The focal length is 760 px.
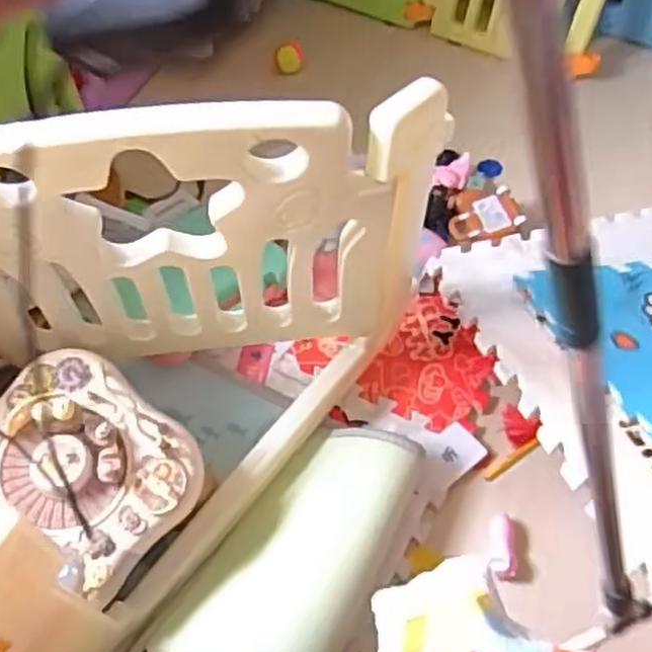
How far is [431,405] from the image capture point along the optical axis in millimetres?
1264

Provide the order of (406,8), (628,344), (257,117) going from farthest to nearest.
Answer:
(406,8) > (628,344) > (257,117)

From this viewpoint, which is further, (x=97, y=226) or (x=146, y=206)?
(x=146, y=206)

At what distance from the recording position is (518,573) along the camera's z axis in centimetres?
112.9

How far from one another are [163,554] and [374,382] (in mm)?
469

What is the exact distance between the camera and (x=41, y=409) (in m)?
0.944

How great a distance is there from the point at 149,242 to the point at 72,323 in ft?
0.790

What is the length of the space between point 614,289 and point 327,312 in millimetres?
471

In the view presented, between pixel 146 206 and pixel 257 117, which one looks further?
pixel 146 206

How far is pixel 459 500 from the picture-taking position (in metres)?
1.218

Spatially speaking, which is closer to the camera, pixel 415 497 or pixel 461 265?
pixel 415 497

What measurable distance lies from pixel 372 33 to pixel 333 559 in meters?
1.295

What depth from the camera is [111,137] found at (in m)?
0.746

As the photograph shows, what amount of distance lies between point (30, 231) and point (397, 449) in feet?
1.962

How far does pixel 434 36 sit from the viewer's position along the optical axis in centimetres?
177.2

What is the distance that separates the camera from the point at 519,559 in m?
1.137

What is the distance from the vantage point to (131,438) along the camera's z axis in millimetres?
1004

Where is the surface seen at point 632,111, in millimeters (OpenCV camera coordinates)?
(646, -454, 1641)

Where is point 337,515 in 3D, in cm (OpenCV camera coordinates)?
(1.5, 26.6, 108.8)

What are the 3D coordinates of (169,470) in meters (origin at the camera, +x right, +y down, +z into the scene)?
(-0.202, 0.186, 0.984)

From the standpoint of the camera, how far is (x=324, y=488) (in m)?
1.114

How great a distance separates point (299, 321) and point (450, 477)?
1.096 feet

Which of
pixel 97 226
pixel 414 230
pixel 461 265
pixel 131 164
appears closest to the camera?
pixel 97 226
